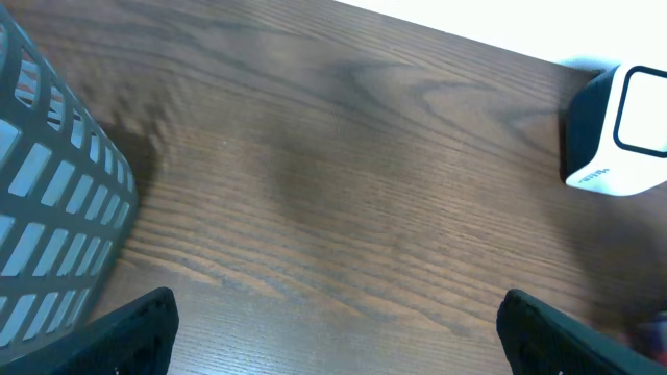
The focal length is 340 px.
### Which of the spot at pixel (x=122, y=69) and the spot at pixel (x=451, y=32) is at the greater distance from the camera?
the spot at pixel (x=451, y=32)

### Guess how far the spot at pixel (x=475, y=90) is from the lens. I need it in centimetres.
41.3 cm

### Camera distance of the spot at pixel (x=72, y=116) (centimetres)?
19.8 cm

